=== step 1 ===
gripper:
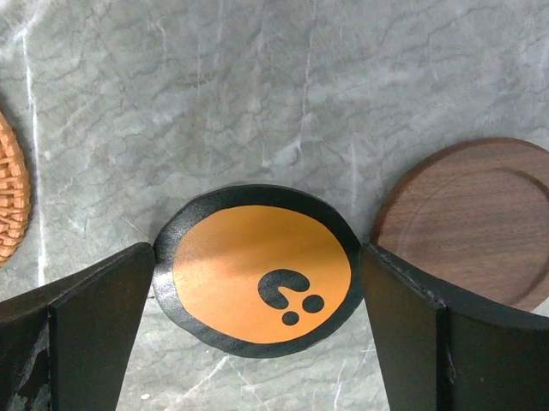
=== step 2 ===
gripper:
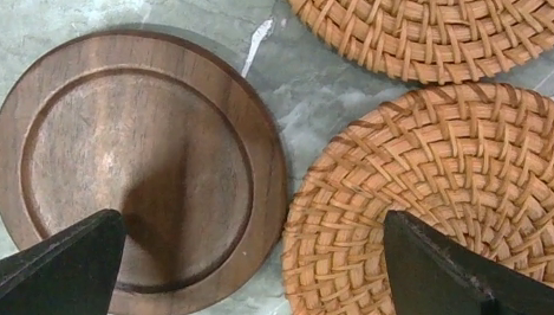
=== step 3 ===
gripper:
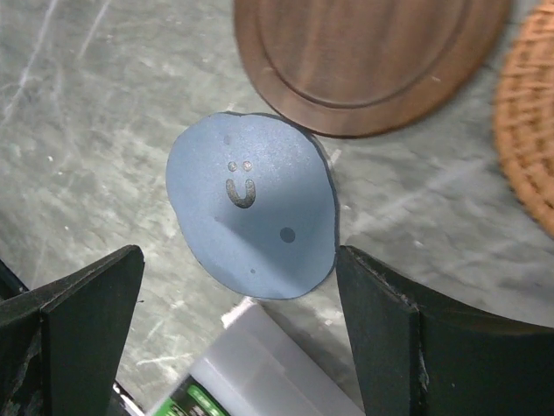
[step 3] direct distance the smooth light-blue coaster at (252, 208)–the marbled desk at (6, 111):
7.4 in.
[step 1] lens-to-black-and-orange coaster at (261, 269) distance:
6.2 in.
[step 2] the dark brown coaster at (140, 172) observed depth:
6.0 in.
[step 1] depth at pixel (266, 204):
5.9 in.
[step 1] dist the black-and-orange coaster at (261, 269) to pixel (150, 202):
2.1 in.
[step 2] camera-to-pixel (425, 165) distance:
5.7 in.
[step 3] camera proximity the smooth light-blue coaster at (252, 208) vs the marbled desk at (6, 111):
The smooth light-blue coaster.
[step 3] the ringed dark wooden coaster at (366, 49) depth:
5.0 in.
